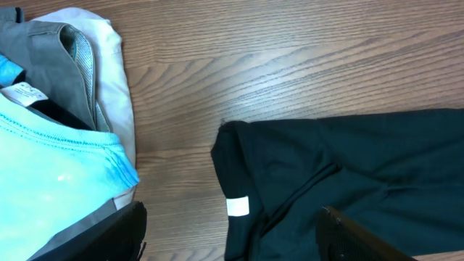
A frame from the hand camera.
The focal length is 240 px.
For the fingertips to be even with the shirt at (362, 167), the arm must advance 22 cm.
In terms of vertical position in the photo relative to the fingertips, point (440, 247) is further down.
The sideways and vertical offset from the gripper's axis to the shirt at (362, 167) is 20 cm right and 13 cm down.
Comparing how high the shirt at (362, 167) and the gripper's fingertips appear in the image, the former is higher.
